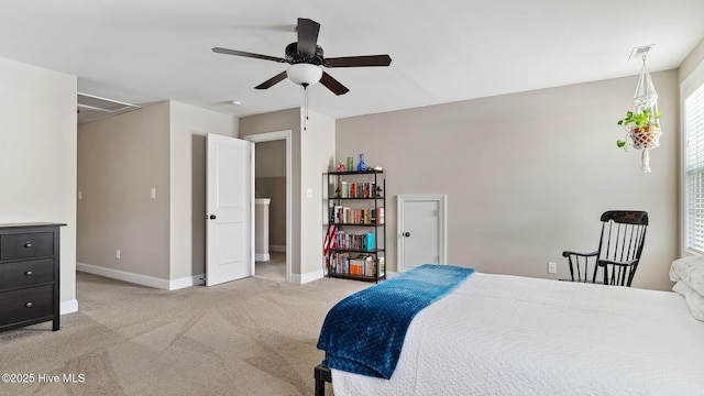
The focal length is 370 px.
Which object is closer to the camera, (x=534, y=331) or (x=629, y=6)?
(x=534, y=331)

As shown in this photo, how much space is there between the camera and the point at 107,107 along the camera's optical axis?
4.77 meters

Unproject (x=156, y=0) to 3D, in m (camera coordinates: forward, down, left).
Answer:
(2.30, -1.22, 1.21)

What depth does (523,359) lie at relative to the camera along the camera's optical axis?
50.3 inches

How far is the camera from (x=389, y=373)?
58.1 inches

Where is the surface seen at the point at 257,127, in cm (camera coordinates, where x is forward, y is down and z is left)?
(525, -100, 132)

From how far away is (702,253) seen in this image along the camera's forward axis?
2.91m

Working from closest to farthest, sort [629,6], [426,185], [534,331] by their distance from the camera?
[534,331] < [629,6] < [426,185]

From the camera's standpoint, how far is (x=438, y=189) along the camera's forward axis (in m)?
4.70

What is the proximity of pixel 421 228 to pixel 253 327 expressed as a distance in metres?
2.49

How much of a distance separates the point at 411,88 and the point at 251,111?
2.27 metres

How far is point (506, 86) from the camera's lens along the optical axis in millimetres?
4008

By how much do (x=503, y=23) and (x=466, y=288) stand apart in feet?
6.07

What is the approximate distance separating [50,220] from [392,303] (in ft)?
11.4

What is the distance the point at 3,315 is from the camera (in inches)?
110

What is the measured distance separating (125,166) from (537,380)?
5.28 meters

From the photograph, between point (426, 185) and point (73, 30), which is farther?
point (426, 185)

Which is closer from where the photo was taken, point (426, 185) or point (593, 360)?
point (593, 360)

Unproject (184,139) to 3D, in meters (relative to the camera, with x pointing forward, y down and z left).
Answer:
(4.68, -0.74, 2.10)

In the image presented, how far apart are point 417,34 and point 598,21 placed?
124cm

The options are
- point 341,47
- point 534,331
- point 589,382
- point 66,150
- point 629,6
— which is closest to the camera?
point 589,382

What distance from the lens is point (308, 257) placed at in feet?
16.2

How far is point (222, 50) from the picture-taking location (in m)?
2.37
